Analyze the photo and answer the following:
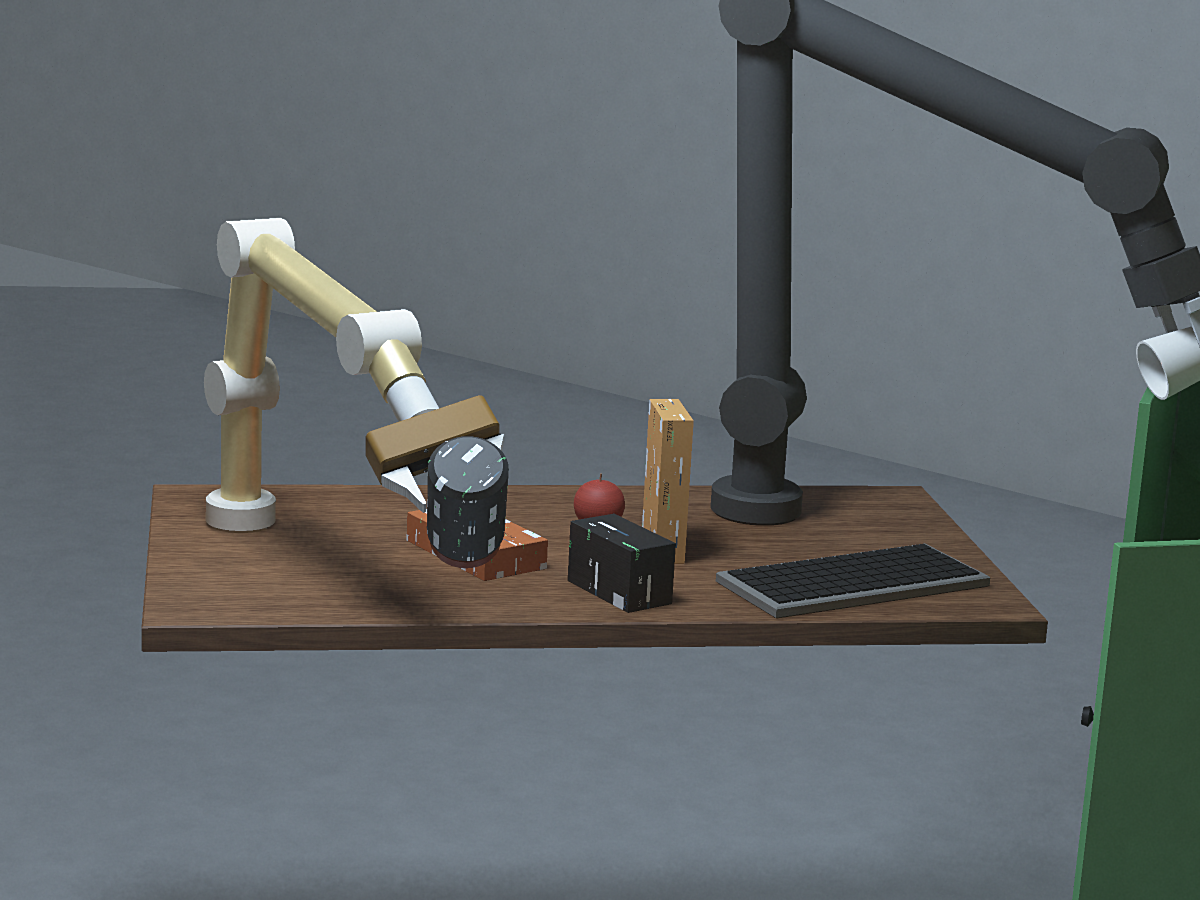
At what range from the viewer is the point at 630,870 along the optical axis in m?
3.629

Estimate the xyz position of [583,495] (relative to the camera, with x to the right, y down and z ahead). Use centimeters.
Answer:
(-2.0, 5.6, 293.0)

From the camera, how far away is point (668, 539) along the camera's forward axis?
282.8cm

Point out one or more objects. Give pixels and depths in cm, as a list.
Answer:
- jar (466, 501): 236.2 cm

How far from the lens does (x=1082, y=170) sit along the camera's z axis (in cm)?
278.7

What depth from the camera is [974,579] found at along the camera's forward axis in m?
2.801

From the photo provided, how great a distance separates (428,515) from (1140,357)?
3.059ft

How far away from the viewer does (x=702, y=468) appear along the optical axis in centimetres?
570.1

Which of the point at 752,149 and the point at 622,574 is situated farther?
the point at 752,149

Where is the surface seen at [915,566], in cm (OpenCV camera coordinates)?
(37.4, 13.8, 282.2)

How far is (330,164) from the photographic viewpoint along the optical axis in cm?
678.8

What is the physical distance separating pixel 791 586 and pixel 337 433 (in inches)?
126.91

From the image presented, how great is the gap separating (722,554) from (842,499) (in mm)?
301

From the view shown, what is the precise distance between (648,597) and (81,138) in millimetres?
5146

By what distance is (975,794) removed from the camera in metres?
3.963

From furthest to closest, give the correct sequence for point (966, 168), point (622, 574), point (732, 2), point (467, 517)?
point (966, 168)
point (732, 2)
point (622, 574)
point (467, 517)

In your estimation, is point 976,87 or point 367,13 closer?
point 976,87

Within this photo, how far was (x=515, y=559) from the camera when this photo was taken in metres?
2.765
